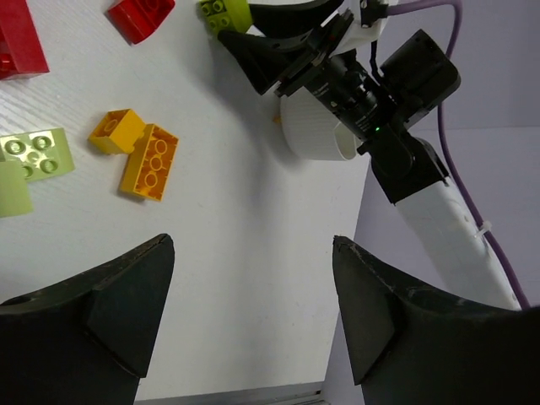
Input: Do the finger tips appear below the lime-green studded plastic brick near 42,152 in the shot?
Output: Yes.
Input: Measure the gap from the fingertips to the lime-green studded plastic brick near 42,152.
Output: 17.2 centimeters.
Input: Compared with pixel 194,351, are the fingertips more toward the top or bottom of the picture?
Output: Top.
